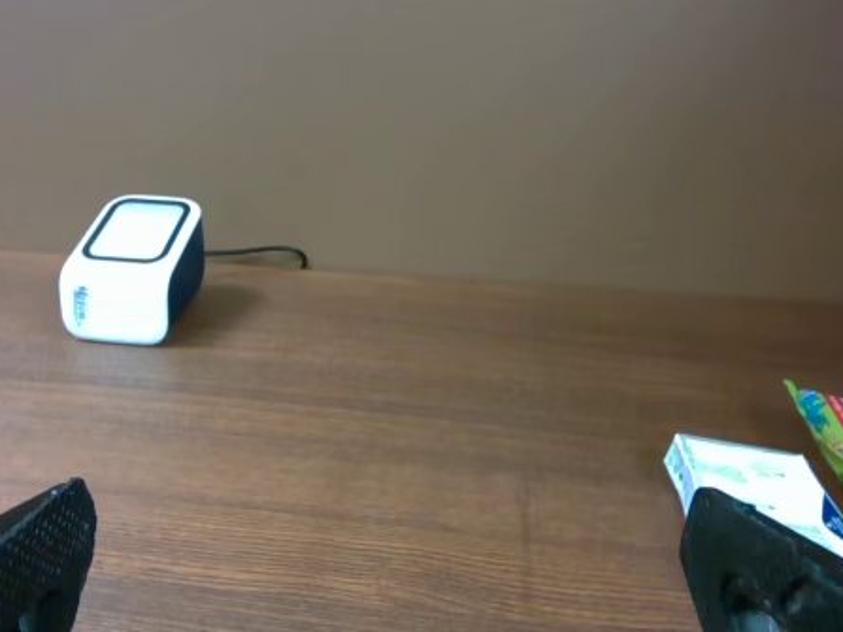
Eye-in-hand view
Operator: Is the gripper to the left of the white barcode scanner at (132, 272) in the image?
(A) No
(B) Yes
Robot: A
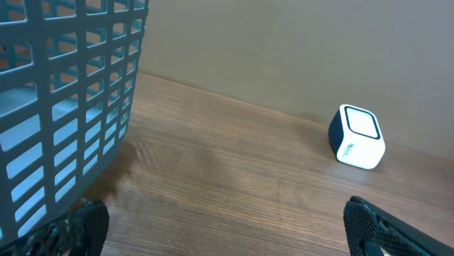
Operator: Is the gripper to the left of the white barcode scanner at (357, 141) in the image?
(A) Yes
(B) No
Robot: A
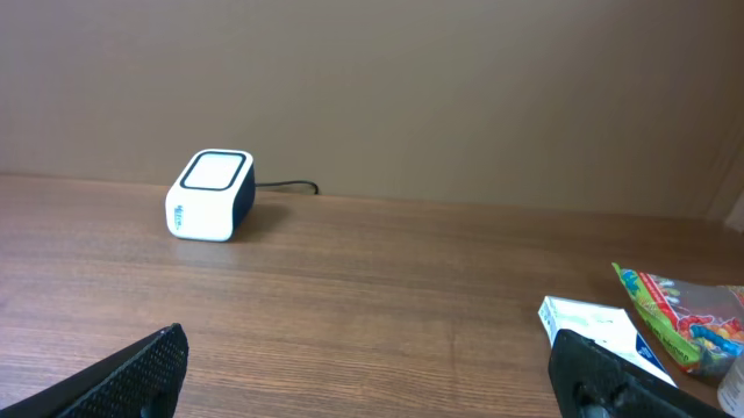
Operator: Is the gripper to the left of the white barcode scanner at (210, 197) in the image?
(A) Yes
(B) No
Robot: B
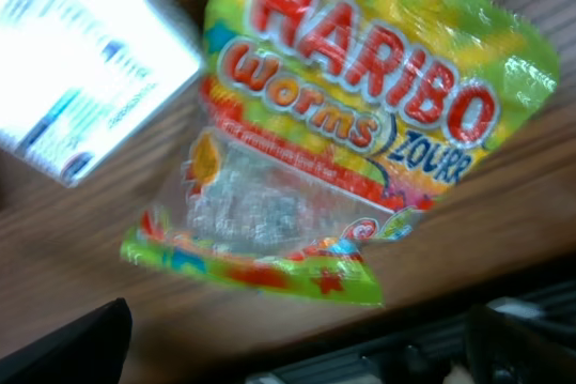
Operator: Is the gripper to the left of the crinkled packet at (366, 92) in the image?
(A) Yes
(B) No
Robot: A
